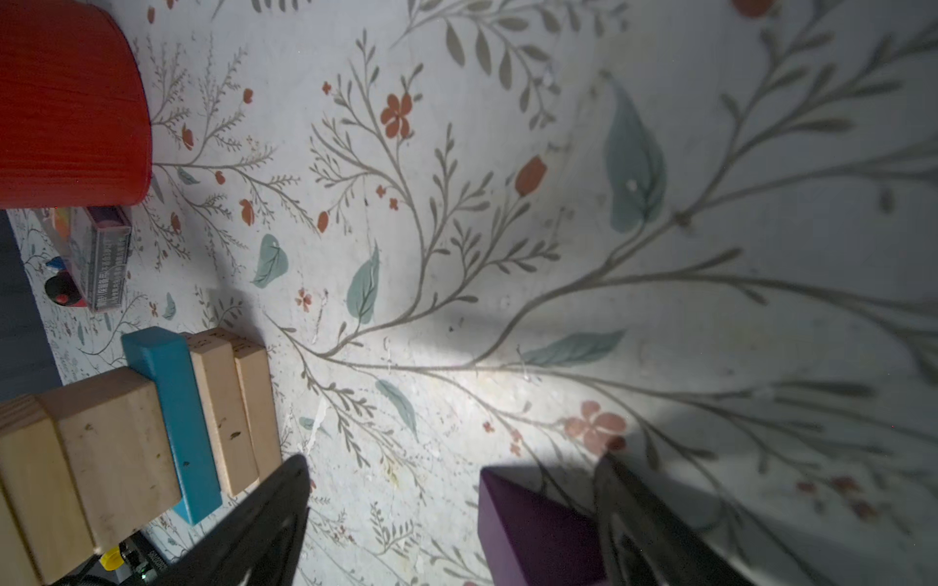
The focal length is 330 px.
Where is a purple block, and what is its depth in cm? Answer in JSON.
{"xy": [533, 528], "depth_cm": 9.7}
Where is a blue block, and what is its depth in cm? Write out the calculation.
Pixel: (167, 396)
Edge pixels: (149, 328), (207, 515)
Span in the image = √((207 - 149)² + (515 - 328)²) = 196 px
Real span ≈ 9.2 cm
Distance from the camera = focal length · real span / span in the image = 330 · 9.2 / 196 = 15.5 cm
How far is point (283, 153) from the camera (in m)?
0.135
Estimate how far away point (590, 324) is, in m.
0.089
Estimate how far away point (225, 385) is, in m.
0.161
